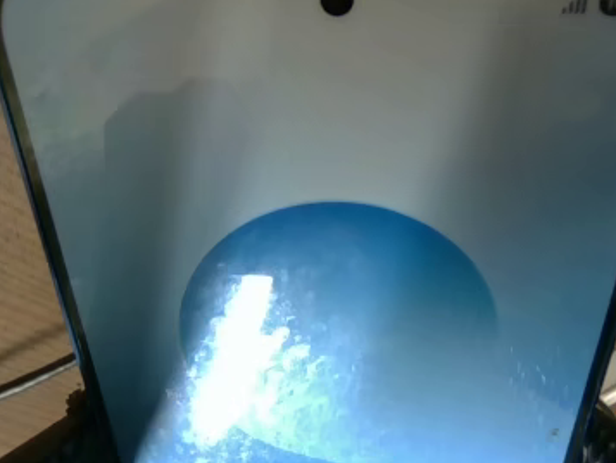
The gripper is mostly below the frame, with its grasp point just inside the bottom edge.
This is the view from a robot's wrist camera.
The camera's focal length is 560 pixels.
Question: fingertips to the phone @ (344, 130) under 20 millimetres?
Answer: No

